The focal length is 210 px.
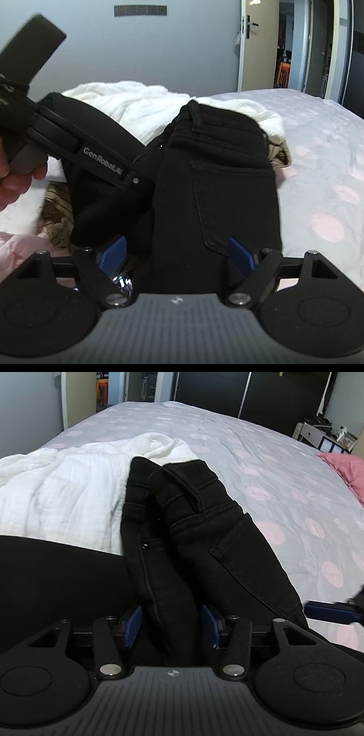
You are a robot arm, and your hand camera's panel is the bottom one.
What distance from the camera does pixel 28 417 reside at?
3.135 feet

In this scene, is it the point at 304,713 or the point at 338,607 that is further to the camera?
the point at 338,607

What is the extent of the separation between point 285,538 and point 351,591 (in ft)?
0.65

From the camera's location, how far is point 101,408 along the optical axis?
234.3 centimetres

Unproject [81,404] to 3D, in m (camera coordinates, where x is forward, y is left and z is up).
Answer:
(1.499, 0.962, 1.490)

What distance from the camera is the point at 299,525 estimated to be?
445 mm

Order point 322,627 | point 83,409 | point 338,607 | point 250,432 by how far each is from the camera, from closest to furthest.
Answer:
point 338,607, point 322,627, point 250,432, point 83,409

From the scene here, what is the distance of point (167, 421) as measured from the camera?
0.81m

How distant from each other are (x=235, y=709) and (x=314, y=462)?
127.5 cm

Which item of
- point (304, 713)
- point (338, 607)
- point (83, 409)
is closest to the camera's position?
point (304, 713)

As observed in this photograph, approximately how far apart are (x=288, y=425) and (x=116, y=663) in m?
2.63

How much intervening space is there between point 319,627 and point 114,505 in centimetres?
34.3

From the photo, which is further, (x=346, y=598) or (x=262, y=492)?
(x=262, y=492)

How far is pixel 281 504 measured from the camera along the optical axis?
0.49 metres

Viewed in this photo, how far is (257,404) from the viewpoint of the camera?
172.6cm

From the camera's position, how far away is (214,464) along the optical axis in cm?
55.4

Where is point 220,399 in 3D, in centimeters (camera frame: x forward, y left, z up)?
(176.7, -43.7, 165.2)

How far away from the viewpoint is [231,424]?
997 millimetres

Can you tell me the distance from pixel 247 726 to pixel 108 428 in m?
0.88

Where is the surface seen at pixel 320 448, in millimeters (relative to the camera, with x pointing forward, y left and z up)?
(1341, -1205, 914)

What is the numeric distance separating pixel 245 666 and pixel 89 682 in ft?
0.17

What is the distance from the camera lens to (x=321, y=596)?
316 millimetres

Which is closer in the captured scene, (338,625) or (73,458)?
(73,458)
